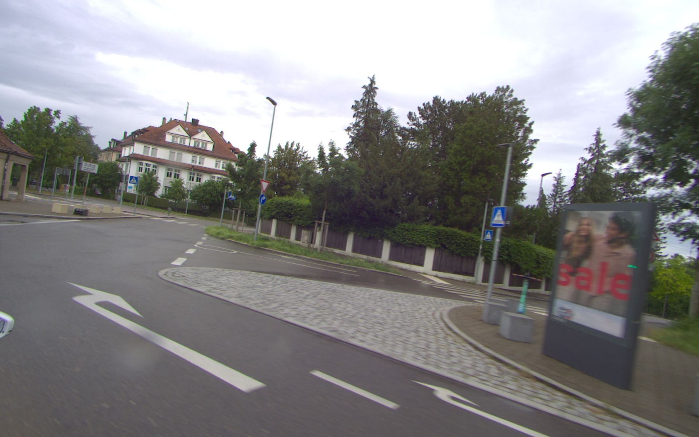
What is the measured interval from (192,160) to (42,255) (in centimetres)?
6543

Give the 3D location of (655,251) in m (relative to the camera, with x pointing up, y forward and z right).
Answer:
(-0.29, 4.83, 4.10)

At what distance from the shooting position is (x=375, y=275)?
1695 cm

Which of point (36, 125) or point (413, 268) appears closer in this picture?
point (413, 268)

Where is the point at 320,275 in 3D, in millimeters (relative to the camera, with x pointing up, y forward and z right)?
(-1702, 13339, -1118)

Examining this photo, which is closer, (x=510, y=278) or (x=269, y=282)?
(x=269, y=282)

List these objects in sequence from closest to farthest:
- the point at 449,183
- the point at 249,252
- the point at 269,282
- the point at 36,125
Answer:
the point at 269,282 < the point at 249,252 < the point at 449,183 < the point at 36,125

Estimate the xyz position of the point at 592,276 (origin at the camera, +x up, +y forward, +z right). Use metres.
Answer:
(-0.71, 5.52, 3.71)

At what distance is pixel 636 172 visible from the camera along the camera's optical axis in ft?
48.6

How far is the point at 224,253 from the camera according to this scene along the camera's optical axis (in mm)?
15139

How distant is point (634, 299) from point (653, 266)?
512 mm

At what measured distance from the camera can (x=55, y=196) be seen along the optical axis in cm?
4093

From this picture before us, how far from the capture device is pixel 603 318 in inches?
207

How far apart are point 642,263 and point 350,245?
67.0ft

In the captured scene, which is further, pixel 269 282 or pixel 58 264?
pixel 269 282

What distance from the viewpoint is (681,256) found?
189ft

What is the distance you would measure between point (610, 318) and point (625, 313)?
0.84 feet

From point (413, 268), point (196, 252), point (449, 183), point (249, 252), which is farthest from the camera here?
point (449, 183)

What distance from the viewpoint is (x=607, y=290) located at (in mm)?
5256

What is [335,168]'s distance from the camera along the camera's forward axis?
19576 millimetres

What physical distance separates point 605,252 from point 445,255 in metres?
16.6

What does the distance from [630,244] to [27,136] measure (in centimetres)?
5314

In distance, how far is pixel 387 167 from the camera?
23511 mm
